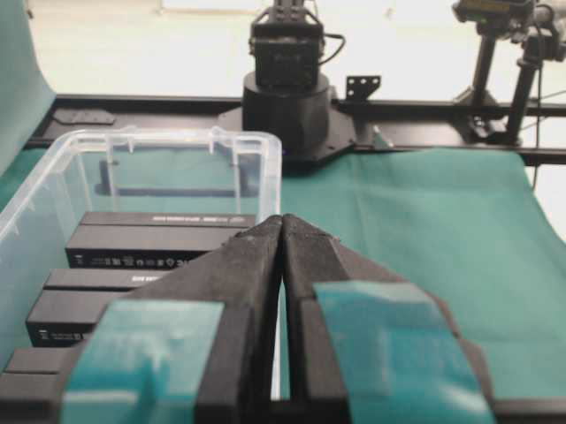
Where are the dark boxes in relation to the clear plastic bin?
The dark boxes are inside the clear plastic bin.
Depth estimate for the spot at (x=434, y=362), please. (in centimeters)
8.0 centimeters
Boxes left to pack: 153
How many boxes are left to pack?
153 boxes
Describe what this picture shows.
A dark gripper with teal pads on its fingers reaches over a table covered in green cloth, where a clear bin holds several dark boxes and black robotic equipment stands at the back.
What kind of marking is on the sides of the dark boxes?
Small white print and symbols
